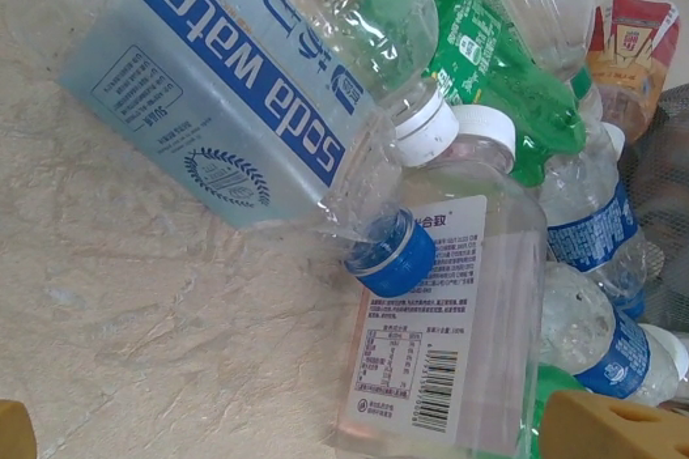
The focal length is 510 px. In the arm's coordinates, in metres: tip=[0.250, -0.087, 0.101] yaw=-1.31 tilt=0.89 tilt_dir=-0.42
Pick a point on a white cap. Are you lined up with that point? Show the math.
White cap: at (426, 134)
Going straight down, the gripper lands at: (112, 380)
Error right in the picture ≈ 0.104 m
Error up in the picture ≈ 0.093 m
Picture right, in the arm's axes = (cos(yaw), sin(yaw)) = (cos(-1.31), sin(-1.31)) = (0.258, -0.966)
Picture up, in the arm's axes = (-sin(yaw), cos(yaw)) = (0.966, 0.258)
Move = error right × picture right + error up × picture up = 0.104 × (0.258, -0.966) + 0.093 × (0.966, 0.258) = (0.117, -0.076) m
Goal = tip + move = (0.250, -0.087) + (0.117, -0.076) = (0.367, -0.163) m
Distance to move = √(0.117² + (-0.076)²) = 0.140 m
Lined up (within 0.02 m)? 0.140 ≥ 0.02, so no
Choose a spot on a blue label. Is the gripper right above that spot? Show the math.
Blue label: at (586, 242)
Going straight down, the gripper lands at: (112, 380)
Error right in the picture ≈ 0.268 m
Error up in the picture ≈ 0.068 m
Picture right, in the arm's axes = (cos(yaw), sin(yaw)) = (cos(-1.31), sin(-1.31)) = (0.258, -0.966)
Picture up, in the arm's axes = (-sin(yaw), cos(yaw)) = (0.966, 0.258)
Move = error right × picture right + error up × picture up = 0.268 × (0.258, -0.966) + 0.068 × (0.966, 0.258) = (0.135, -0.241) m
Goal = tip + move = (0.250, -0.087) + (0.135, -0.241) = (0.385, -0.328) m
Distance to move = √(0.135² + (-0.241)²) = 0.276 m
Lined up (within 0.02 m)? 0.276 ≥ 0.02, so no
